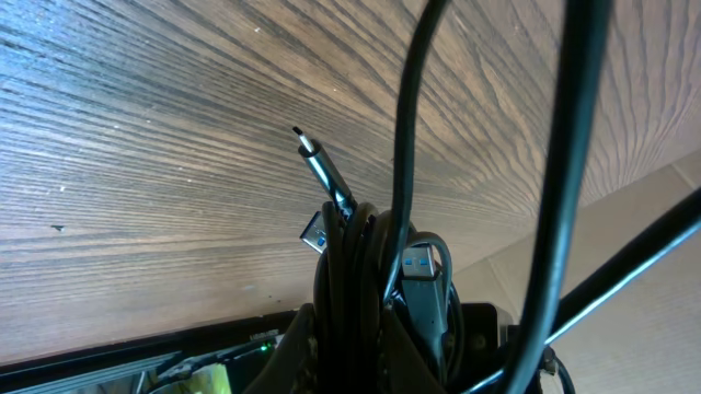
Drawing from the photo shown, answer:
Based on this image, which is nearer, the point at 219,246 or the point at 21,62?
the point at 21,62

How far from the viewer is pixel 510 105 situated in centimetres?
20.2

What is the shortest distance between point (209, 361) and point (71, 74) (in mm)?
376

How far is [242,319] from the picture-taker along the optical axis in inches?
16.50

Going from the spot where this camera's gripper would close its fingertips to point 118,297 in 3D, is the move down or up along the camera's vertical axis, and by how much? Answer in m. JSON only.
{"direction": "down", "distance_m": 0.031}

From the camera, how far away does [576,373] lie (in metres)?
0.70

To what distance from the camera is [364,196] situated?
0.780ft

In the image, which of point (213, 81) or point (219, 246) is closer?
point (213, 81)

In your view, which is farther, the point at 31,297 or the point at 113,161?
the point at 31,297

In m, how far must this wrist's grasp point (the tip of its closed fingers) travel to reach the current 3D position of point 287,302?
0.36

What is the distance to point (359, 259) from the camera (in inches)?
3.78

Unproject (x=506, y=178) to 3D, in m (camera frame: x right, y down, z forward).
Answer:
(0.143, -0.017, 0.328)

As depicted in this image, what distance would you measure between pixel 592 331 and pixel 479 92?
72.6cm

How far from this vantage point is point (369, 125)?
16.6cm

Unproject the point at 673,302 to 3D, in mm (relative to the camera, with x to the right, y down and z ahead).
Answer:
(569, 186, 625)

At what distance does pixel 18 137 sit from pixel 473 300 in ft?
2.84

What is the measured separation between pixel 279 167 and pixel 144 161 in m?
0.06

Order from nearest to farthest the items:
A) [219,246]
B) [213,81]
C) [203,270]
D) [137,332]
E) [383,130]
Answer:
[213,81] < [383,130] < [219,246] < [203,270] < [137,332]

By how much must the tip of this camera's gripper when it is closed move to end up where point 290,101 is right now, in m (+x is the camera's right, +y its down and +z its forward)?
(-0.022, -0.070, 0.037)

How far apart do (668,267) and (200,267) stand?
0.78 m

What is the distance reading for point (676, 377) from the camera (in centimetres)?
61.2

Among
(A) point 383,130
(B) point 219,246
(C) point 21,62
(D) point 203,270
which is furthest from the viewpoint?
(D) point 203,270

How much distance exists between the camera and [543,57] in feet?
0.56

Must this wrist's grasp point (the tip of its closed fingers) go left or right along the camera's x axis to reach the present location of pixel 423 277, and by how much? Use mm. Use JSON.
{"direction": "right", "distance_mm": 28}

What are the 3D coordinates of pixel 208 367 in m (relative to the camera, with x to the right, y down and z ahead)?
(-0.159, 0.189, 0.393)

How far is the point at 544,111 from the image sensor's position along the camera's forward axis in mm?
227

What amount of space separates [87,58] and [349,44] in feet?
0.24
